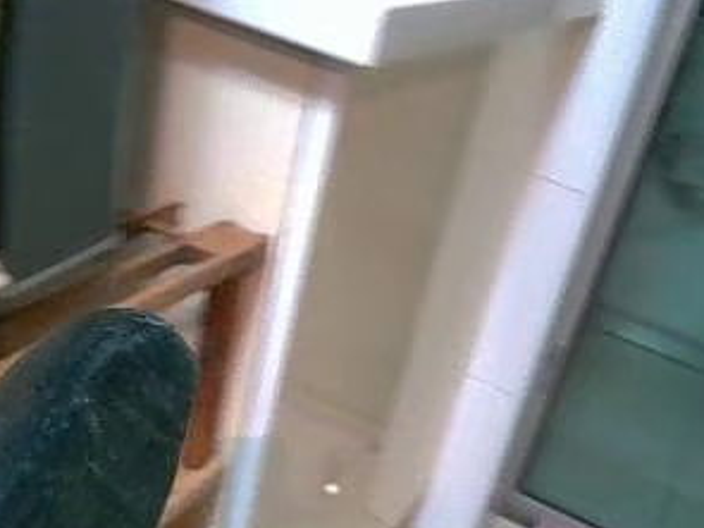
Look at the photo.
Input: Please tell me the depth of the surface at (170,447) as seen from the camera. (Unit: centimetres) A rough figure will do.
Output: Depth: 10 cm.
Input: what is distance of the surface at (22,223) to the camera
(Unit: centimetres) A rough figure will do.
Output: 44 cm or so.
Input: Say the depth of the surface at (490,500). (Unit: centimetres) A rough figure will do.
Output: Maybe 121 cm.
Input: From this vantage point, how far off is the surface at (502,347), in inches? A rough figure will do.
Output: 44 in or so.
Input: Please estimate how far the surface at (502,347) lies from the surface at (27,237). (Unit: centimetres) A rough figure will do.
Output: approx 75 cm
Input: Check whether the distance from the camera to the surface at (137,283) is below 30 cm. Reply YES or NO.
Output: NO
